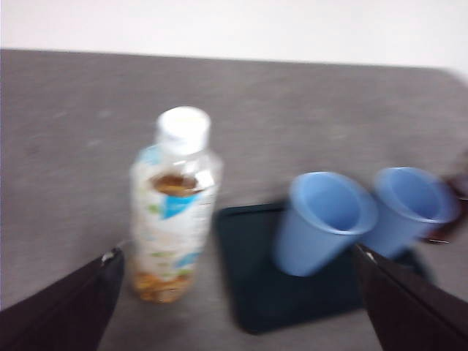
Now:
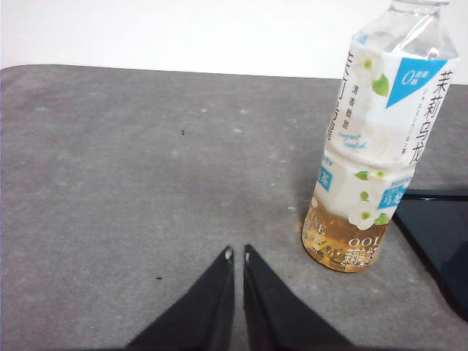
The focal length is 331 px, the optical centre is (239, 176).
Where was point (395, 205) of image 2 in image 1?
[186, 267]
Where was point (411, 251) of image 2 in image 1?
[223, 269]
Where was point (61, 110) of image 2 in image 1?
out of view
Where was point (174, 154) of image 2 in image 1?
[21, 181]
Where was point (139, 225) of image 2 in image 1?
out of view
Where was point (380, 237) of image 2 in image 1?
[185, 279]
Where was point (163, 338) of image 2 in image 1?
on the gripper
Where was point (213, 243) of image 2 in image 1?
hidden
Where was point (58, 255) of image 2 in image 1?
out of view
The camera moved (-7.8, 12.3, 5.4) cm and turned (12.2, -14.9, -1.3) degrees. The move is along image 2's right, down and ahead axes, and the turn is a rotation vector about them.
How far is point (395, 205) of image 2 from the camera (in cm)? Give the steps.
Same point in image 1: (186, 267)
Lens distortion: small
Corrected for the turn = (186, 267) rotated by (-12.2, 14.9, 1.3) degrees = (269, 348)
Shift in y = 348 - 205 = 143 px
Pixels from centre = 348 - 176 = 172 px
Depth = (focal length * move down - pixels from centre * move ahead) / shift = (331 * 12.3 - 172 * 5.4) / 143 = (4071.3 - 928.8) / 143 = 3142.5 / 143 = 22.0 cm
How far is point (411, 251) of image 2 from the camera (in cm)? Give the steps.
Same point in image 1: (223, 269)
Lens distortion: small
Corrected for the turn = (223, 269) rotated by (-12.2, 14.9, 1.3) degrees = (310, 355)
Shift in y = 355 - 251 = 104 px
Pixels from centre = 355 - 176 = 179 px
Depth = (focal length * move down - pixels from centre * move ahead) / shift = (331 * 12.3 - 179 * 5.4) / 104 = (4071.3 - 966.6) / 104 = 3104.7 / 104 = 29.9 cm
